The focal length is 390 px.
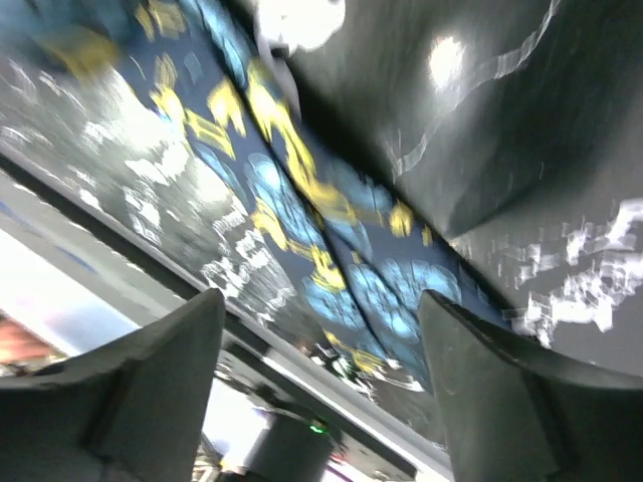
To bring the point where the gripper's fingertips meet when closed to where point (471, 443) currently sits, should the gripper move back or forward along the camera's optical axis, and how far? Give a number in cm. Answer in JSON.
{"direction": "back", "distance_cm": 5.2}

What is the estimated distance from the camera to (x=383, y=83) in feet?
0.40

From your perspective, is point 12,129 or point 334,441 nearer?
point 12,129

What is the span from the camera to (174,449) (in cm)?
10.0

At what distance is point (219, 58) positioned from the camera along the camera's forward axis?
5.45 inches

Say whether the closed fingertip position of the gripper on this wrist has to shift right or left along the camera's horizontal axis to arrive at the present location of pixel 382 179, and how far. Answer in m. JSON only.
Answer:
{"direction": "right", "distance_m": 0.023}

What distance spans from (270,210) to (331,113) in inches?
2.40

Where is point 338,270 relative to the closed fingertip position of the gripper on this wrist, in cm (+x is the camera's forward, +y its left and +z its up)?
(4.4, -0.8, 0.7)

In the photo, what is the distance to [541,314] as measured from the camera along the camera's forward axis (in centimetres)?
15.7

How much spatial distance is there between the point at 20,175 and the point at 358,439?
329 mm

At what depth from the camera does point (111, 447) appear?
7.1cm

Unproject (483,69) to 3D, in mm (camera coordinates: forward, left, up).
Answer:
(106, -43, 48)

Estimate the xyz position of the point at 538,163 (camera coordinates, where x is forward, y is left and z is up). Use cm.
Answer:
(11.7, -6.4, 2.5)

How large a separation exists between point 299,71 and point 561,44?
7.6 cm

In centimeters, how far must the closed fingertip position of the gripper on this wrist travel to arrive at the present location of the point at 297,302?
8.6

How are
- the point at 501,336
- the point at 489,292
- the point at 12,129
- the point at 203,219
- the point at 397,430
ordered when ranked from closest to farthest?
the point at 501,336
the point at 489,292
the point at 203,219
the point at 12,129
the point at 397,430

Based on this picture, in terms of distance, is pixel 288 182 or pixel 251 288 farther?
pixel 251 288

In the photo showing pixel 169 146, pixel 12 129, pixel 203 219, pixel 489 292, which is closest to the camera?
pixel 489 292

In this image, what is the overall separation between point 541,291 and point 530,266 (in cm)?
1.3

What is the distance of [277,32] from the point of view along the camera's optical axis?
4.90 inches

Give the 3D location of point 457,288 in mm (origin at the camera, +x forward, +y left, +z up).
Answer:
(163, -55, -18)

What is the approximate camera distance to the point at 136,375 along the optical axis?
80 mm

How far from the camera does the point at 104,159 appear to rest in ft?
0.72

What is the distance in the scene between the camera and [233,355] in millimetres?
311

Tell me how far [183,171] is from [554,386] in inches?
7.12

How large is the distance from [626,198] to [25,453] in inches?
5.84

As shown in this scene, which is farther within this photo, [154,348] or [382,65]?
[382,65]
